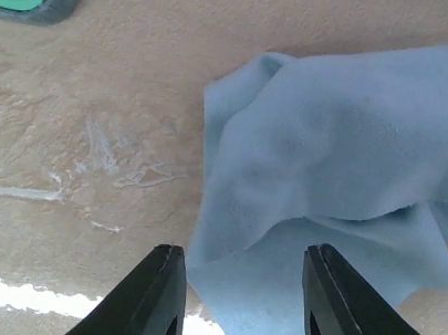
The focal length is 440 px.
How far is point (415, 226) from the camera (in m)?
0.112
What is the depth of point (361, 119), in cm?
10.1
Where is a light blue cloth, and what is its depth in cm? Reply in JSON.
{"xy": [354, 145], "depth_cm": 10.3}
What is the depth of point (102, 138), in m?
0.121
